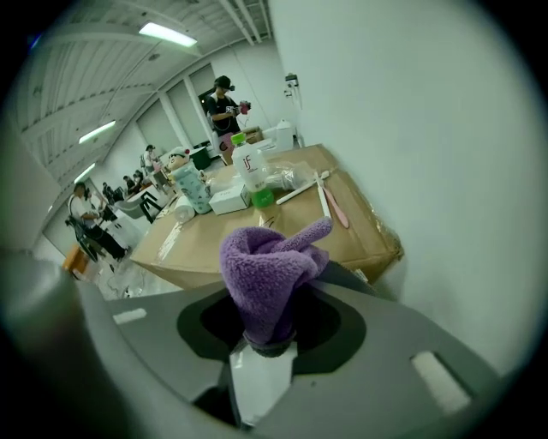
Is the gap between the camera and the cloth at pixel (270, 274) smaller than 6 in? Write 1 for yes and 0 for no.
1
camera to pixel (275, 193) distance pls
It's 14.8 in away.
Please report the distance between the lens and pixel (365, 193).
Looks like 10.6 in.
